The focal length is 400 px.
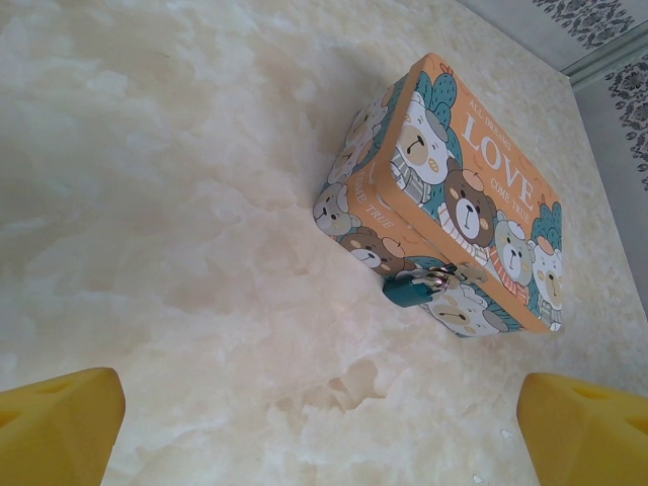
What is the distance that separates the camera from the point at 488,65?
502mm

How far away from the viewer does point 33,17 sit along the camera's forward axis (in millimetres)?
191

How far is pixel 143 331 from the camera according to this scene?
18.2cm

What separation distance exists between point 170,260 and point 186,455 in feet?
0.297

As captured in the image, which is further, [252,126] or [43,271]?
[252,126]

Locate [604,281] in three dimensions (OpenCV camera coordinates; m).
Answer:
(0.390, 0.048, 0.534)

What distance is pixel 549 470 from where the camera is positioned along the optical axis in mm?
83

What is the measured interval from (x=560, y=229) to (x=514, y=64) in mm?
362

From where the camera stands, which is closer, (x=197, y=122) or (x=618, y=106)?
(x=197, y=122)

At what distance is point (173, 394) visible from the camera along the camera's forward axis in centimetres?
18.2

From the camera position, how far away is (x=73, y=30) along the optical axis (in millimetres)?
201

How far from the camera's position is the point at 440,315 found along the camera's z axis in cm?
29.6

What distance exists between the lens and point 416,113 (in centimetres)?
23.1

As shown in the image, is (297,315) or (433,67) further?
(433,67)

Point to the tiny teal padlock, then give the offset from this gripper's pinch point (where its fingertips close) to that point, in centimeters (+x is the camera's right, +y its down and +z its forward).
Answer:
[409,292], offset (6.1, -0.4, 17.2)

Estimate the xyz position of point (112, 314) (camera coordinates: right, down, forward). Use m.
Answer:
(-0.091, 0.030, 0.177)

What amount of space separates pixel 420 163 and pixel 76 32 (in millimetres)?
192

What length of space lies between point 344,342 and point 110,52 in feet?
0.690
